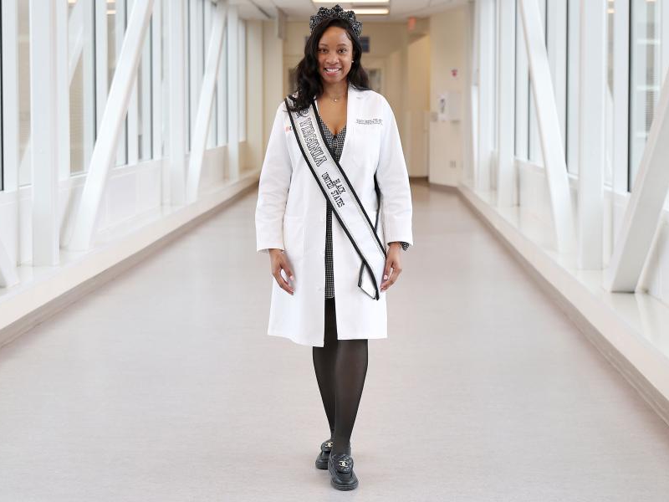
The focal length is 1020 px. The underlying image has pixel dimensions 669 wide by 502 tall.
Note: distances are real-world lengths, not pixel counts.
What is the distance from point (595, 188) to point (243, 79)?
15723 mm

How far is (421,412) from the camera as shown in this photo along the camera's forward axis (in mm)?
4655

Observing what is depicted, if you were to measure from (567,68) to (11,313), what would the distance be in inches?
280

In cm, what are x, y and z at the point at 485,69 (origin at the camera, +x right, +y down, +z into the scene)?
(253, -305, 1705)

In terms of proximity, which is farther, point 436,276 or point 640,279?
point 436,276

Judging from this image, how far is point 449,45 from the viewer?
20.3 metres

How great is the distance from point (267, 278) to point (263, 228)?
17.3ft

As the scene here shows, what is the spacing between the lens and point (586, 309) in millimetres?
6522

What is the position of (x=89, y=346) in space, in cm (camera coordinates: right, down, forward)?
(-146, 57, 607)

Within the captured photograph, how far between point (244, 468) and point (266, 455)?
0.18 m

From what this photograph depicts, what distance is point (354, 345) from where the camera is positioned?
3.63m

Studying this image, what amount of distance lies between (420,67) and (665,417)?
1985cm

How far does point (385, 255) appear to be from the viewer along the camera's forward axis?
367 cm

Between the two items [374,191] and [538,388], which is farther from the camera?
[538,388]

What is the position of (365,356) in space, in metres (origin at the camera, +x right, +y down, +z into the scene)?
(0.11, 0.38, 3.68)

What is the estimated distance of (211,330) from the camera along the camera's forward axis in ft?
21.6

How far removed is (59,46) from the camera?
901cm

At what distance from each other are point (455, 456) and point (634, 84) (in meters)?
4.87

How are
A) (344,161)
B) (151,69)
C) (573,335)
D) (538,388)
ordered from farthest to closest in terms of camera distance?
(151,69) → (573,335) → (538,388) → (344,161)

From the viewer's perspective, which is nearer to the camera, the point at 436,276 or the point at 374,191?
the point at 374,191

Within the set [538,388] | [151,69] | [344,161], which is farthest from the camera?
[151,69]

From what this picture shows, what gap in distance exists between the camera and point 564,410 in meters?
4.70

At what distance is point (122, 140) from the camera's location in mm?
11860
